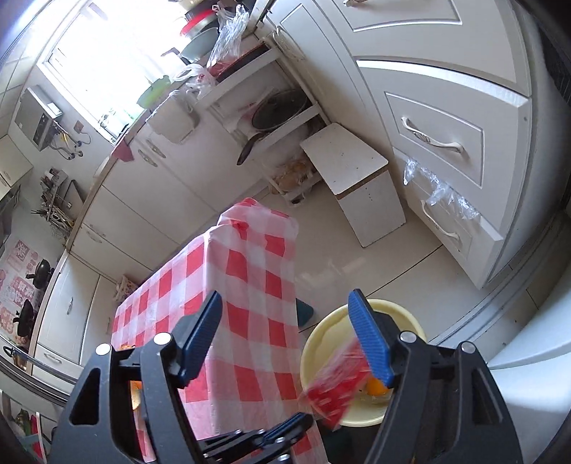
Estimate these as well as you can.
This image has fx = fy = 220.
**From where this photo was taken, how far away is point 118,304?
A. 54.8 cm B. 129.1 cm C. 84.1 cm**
B. 129.1 cm

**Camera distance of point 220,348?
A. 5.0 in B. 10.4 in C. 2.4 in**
B. 10.4 in

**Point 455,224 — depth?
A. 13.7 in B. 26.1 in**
A. 13.7 in

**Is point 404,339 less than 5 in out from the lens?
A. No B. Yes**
B. Yes

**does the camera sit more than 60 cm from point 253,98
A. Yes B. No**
A. Yes

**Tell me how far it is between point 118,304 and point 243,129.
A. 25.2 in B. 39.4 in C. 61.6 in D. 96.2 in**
C. 61.6 in

